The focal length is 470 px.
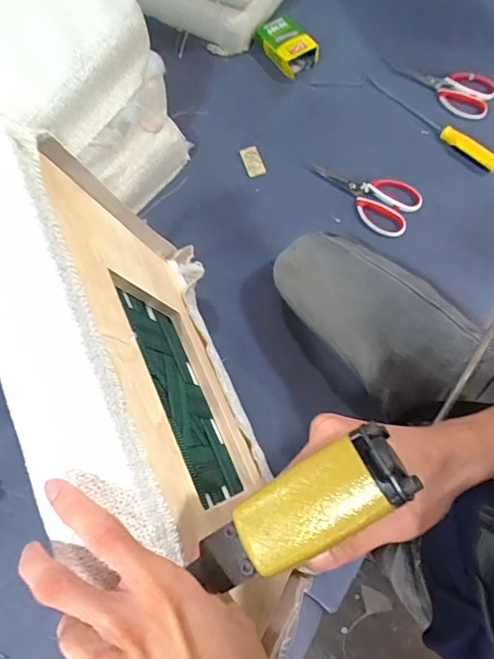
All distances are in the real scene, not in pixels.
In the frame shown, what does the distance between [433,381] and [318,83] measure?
0.688 meters

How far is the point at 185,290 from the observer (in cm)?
69.6

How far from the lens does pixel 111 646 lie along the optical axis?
233 mm

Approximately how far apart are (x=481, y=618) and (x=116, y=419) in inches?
14.16

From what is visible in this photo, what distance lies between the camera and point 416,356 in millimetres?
544

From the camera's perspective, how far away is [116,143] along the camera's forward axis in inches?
28.61

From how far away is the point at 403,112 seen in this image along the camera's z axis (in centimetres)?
91.7

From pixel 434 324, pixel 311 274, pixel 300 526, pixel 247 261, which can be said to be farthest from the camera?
pixel 247 261

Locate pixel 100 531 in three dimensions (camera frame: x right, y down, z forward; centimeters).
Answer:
(-7.5, 10.3, 23.8)

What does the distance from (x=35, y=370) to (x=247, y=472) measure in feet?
1.123

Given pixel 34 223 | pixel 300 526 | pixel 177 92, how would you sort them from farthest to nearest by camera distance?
pixel 177 92 → pixel 34 223 → pixel 300 526

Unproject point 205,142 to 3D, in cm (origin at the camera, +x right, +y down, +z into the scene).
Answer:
(-7.7, -34.4, 86.1)

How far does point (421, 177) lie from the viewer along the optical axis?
2.674ft

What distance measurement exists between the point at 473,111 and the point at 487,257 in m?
0.308

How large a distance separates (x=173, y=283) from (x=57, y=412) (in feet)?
1.323

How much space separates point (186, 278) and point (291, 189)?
27.2 cm

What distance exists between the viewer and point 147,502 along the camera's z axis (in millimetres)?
277

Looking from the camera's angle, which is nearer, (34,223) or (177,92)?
(34,223)

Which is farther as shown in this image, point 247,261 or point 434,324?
point 247,261

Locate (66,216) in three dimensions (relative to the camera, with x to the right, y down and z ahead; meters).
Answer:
(-0.148, -0.092, 0.381)

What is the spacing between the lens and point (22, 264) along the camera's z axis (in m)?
0.321

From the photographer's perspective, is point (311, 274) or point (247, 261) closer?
point (311, 274)

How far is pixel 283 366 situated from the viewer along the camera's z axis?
714 millimetres
